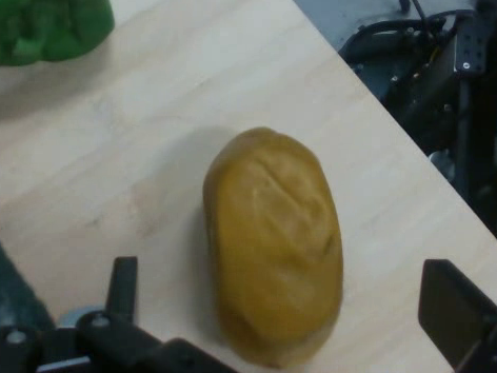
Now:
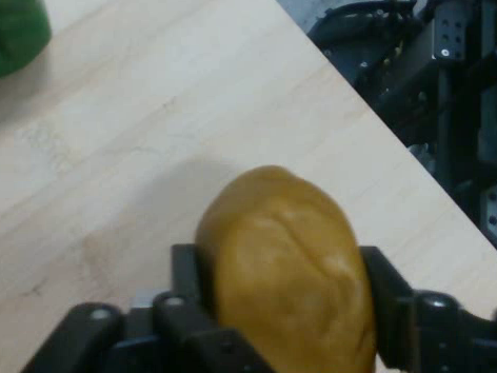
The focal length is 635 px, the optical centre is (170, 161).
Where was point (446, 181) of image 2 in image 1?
[465, 185]
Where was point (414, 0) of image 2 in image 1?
[443, 19]
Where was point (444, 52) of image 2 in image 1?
[465, 65]
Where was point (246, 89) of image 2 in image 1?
[268, 73]
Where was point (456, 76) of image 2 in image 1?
[475, 86]
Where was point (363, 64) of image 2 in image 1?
[394, 78]
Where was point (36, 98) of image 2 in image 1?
[99, 76]
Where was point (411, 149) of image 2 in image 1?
[433, 154]
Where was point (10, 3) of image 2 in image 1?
out of view
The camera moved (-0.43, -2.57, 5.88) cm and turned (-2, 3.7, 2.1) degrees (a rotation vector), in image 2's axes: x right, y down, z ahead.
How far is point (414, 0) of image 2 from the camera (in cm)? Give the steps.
In image 1: (443, 19)
Lens distortion: small
Without the rotation = (443, 19) rotated by (2, -3.7, -2.1) degrees = (392, -10)
Shift in x = 392 - 414 = -22 px
Pixels from centre = 392 - 170 = 222 px
Depth = (focal length · move right - pixels from centre · move ahead) / shift = (635 · (-0.43) - 222 · 5.88) / (-22) = (-273.05 - 1305.36) / (-22) = -1578.41 / (-22) = 71.7 cm
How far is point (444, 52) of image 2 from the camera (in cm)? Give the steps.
In image 1: (465, 65)
Lens distortion: small
Without the rotation = (465, 65) rotated by (2, -3.7, -2.1) degrees = (414, 35)
Shift in x = 414 - 444 = -30 px
Pixels from centre = 414 - 170 = 244 px
Depth = (focal length · move right - pixels from centre · move ahead) / shift = (635 · (-0.43) - 244 · 5.88) / (-30) = (-273.05 - 1434.72) / (-30) = -1707.77 / (-30) = 56.9 cm
